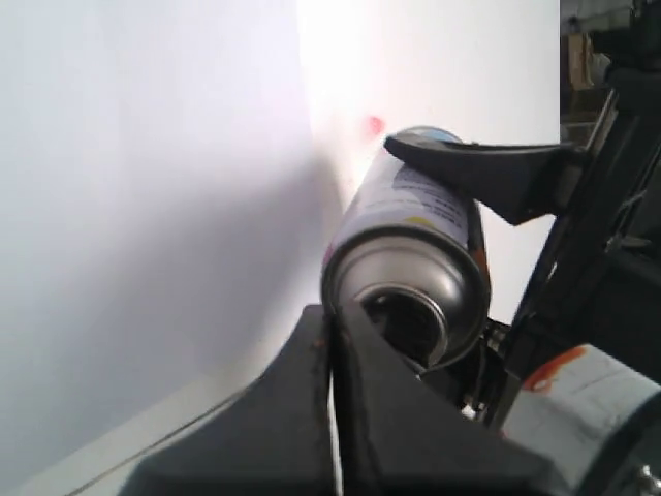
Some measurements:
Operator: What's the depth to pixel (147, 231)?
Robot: 0.199 m
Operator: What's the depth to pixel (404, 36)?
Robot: 0.344 m
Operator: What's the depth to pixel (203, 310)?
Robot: 0.223 m
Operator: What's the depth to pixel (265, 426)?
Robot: 0.067 m
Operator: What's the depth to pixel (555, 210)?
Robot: 0.200 m
